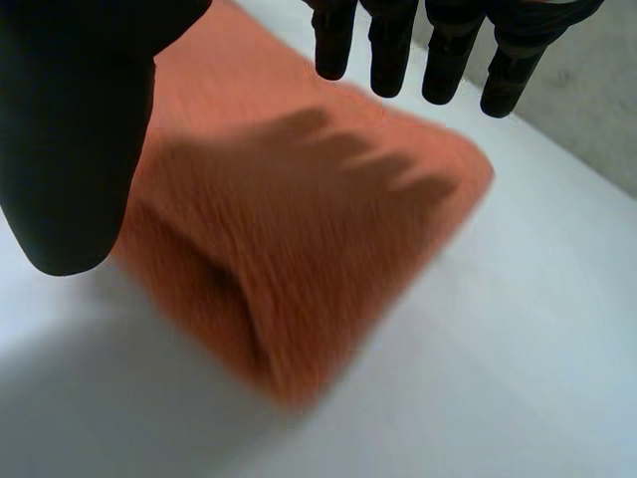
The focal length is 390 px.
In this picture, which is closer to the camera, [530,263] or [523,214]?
[530,263]

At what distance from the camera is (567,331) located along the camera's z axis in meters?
0.220

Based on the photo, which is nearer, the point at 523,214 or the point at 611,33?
the point at 523,214

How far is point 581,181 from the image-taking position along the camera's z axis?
0.484m

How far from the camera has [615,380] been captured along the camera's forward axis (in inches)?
8.13

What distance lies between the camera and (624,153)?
21.48 inches

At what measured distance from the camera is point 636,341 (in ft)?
0.809

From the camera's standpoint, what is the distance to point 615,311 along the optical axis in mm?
263

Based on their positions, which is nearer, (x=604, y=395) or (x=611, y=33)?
(x=604, y=395)

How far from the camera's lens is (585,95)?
548mm

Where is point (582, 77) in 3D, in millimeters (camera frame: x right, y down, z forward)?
(374, -222, 542)

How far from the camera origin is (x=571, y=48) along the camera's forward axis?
539mm

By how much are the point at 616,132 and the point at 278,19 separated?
19.27 inches

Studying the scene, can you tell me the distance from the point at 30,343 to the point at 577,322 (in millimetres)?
270

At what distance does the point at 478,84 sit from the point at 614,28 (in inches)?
6.88

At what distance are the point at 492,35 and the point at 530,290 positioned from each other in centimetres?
50.0

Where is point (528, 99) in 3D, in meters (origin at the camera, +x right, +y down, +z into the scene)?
(0.322, -0.207, 0.588)

